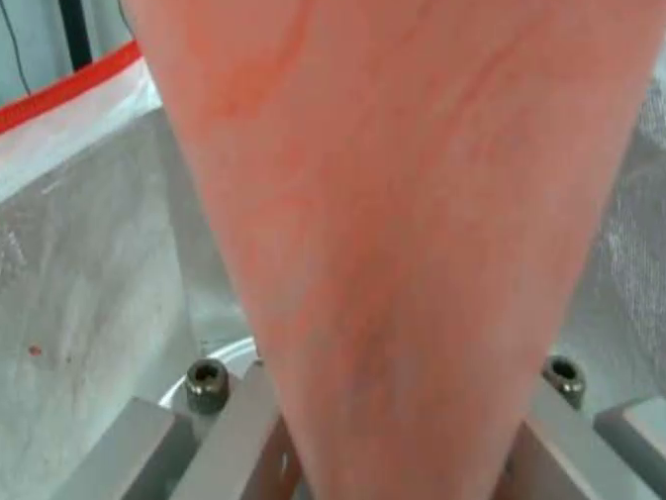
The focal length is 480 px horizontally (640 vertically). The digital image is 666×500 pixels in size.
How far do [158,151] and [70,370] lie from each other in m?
0.102

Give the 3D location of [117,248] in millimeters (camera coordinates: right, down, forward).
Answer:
(-116, -1, 251)

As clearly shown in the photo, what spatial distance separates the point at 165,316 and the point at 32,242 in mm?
100

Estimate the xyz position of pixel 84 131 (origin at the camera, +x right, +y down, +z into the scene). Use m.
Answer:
(-0.113, -0.040, 0.210)

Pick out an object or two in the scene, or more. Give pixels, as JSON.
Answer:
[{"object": "red cup", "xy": [405, 179]}]

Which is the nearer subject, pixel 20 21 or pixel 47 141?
pixel 47 141

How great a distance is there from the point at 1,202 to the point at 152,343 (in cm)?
12.4

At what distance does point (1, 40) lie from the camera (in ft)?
2.931

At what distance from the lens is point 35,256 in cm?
21.3

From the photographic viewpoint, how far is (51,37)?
1.082 metres

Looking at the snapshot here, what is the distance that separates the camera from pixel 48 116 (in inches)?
7.73

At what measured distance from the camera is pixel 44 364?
9.30 inches

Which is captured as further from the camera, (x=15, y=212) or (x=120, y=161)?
(x=120, y=161)

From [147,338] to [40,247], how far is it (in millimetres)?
93

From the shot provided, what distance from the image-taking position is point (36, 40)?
3.316ft

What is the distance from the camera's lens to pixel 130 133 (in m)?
0.226

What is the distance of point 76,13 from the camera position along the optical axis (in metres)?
1.148

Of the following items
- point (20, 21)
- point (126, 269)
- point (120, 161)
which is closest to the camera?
point (120, 161)
